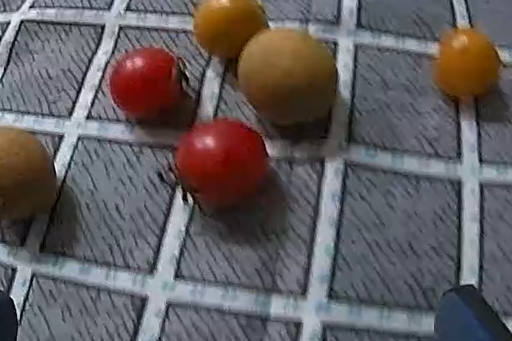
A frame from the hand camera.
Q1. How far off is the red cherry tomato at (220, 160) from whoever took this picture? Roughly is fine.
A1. 120 millimeters.

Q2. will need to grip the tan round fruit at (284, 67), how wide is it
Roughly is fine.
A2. Somewhere near 26 millimeters.

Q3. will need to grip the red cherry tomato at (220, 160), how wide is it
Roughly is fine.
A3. 23 millimeters

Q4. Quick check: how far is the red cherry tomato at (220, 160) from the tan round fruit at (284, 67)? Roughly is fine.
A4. My estimate is 29 millimeters.

